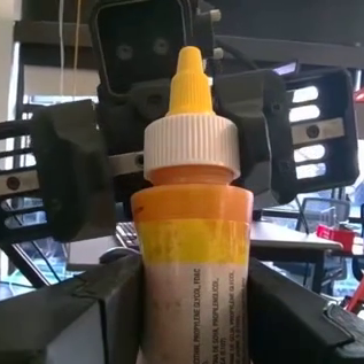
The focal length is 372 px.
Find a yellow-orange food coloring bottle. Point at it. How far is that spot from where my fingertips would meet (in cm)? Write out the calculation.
Where the fingertips would meet: at (195, 269), depth ≈ 10.9 cm
Yellow-orange food coloring bottle: at (194, 230), depth ≈ 8.9 cm
Ahead = object depth - fingertip depth = 8.9 - 10.9 = -2.0 cm
Right of the fingertips ≈ -0.2 cm
Down from the fingertips ≈ -1.3 cm
Total distance = sqrt(ahead^2 + right^2 + down^2) = sqrt((-2.0)^2 + (-0.2)^2 + (-1.3)^2) = 2.4 cm
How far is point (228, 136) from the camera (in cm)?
9.7
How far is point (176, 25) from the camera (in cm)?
18.4
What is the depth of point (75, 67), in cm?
336.3
